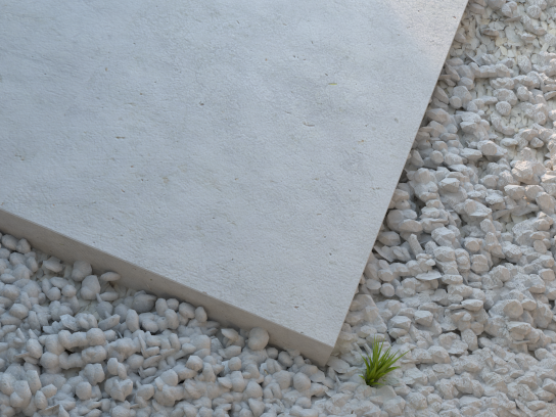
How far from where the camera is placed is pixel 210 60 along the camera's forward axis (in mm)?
2309

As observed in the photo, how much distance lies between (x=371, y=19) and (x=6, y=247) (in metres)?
1.14

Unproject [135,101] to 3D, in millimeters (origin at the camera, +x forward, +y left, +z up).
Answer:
(2198, 336, 252)

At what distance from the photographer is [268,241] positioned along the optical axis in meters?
2.04

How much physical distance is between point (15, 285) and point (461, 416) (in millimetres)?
1013

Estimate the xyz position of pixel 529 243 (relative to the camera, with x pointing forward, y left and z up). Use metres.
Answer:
(2.27, -0.65, -0.09)

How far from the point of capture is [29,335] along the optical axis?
1.94m

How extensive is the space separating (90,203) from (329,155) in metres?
0.58

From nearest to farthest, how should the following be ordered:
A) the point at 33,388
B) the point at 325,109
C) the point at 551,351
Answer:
1. the point at 33,388
2. the point at 551,351
3. the point at 325,109

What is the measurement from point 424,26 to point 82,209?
1097 mm

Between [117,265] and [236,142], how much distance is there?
42 cm

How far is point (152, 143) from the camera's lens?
214 cm

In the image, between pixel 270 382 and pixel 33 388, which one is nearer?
pixel 33 388

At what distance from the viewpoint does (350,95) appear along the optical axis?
2327 mm

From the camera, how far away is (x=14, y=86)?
2.16 m

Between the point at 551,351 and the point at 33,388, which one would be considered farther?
the point at 551,351

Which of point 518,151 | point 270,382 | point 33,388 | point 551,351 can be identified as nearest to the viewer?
point 33,388

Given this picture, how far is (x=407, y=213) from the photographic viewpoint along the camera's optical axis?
87.7 inches

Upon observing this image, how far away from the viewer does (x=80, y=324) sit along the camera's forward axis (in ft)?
6.28

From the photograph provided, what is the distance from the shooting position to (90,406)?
1847 millimetres

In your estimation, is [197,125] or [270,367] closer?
[270,367]

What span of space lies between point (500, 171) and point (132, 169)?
0.97 m

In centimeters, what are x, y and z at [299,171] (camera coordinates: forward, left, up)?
(217, -5, 9)
